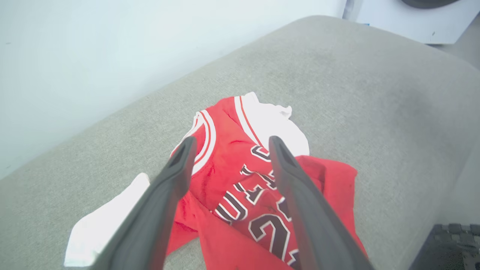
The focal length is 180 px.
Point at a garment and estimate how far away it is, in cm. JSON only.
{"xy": [232, 208], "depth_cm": 19.9}
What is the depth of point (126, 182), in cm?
27.4
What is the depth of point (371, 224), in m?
0.22
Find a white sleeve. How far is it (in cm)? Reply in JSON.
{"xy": [264, 117], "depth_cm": 30.0}
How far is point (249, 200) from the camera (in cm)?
20.0
